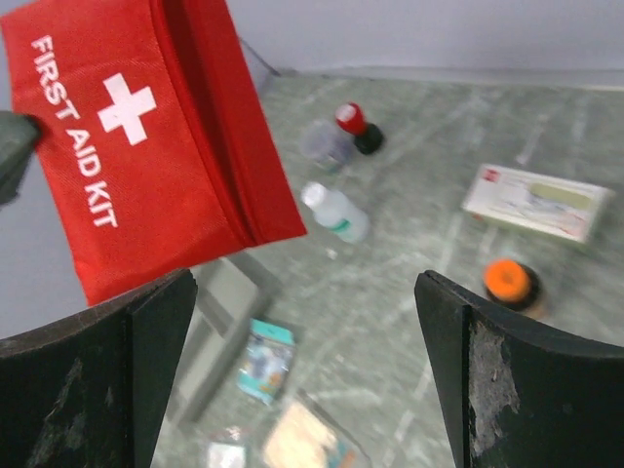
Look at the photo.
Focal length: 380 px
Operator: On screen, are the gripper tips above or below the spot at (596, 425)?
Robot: Above.
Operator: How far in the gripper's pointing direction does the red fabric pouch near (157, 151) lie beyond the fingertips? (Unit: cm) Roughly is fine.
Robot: 8 cm.
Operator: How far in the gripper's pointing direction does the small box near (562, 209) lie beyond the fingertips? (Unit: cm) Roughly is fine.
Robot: 15 cm.
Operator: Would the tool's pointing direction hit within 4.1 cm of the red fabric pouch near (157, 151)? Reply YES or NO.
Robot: NO.
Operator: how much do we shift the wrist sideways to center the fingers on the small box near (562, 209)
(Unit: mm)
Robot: Right 221 mm.
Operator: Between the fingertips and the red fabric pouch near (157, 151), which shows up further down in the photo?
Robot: The fingertips.
